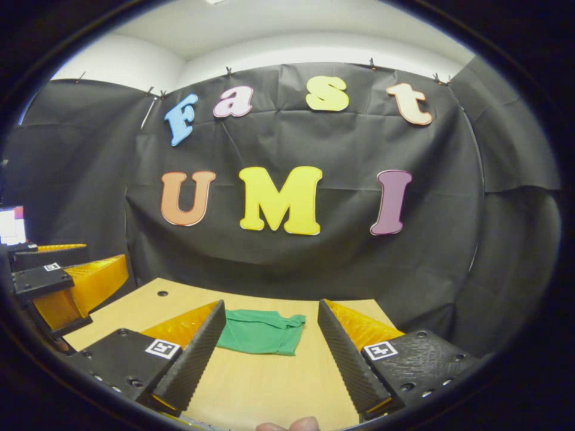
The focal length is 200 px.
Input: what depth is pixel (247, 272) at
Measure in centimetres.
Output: The depth is 82.8 centimetres.
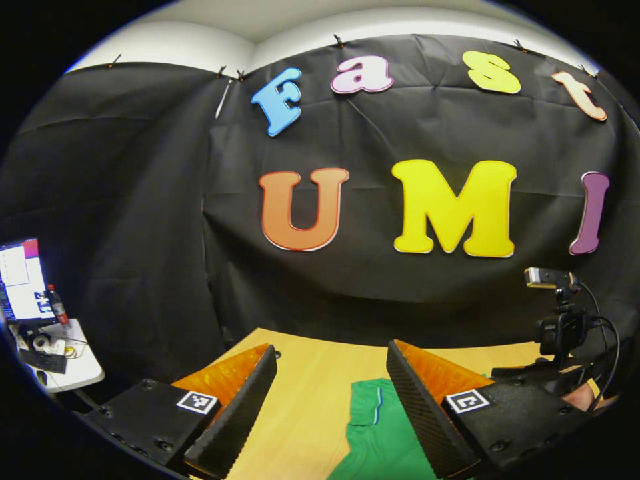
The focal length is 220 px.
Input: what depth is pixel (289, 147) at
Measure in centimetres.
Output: The depth is 63.9 centimetres.
